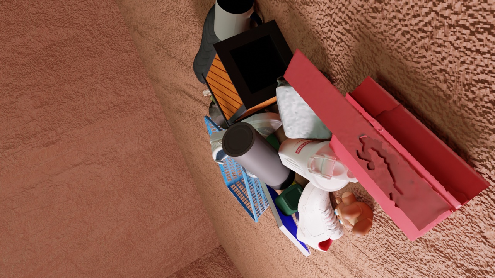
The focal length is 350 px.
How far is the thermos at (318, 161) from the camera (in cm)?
74.0
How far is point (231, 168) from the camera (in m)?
1.228
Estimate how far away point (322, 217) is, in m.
0.800
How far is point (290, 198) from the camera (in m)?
0.910
